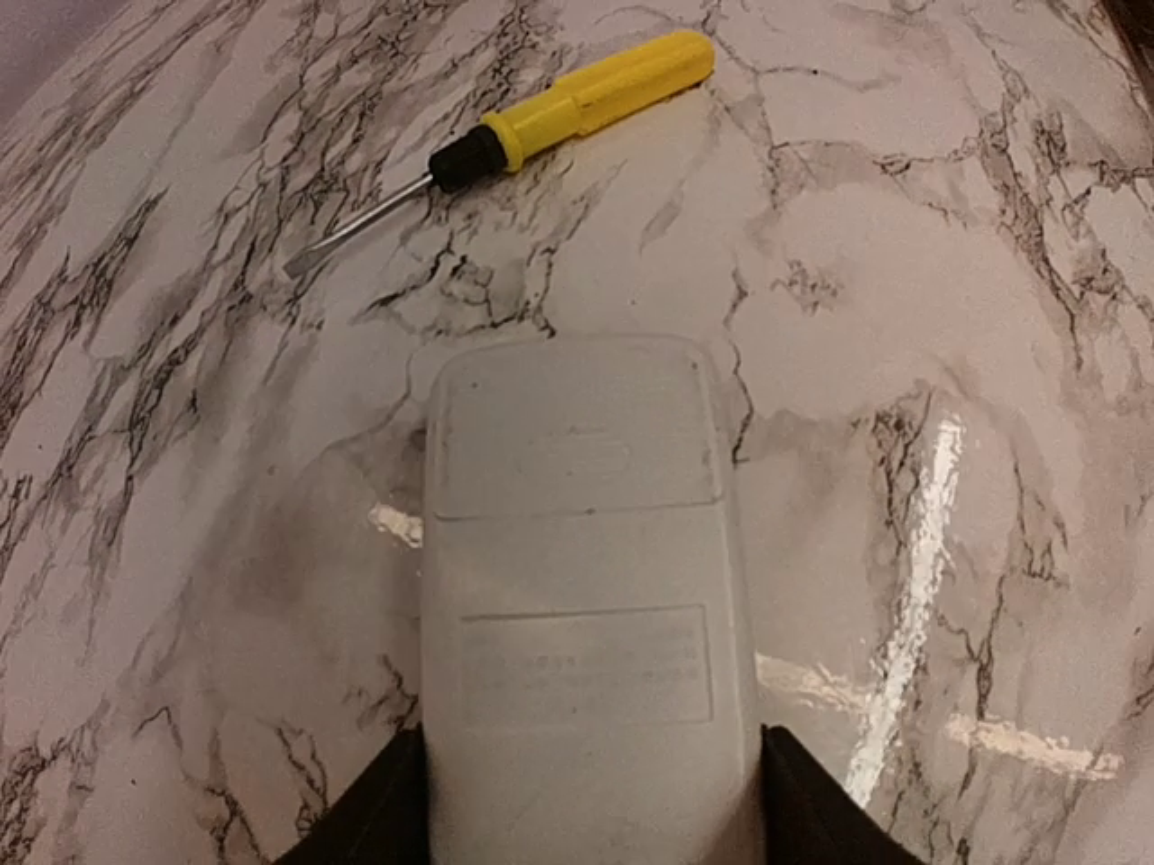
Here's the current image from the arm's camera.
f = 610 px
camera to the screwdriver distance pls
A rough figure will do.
15 cm.
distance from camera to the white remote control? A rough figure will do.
I'd say 9 cm.
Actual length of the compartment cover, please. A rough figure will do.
Around 5 cm long.
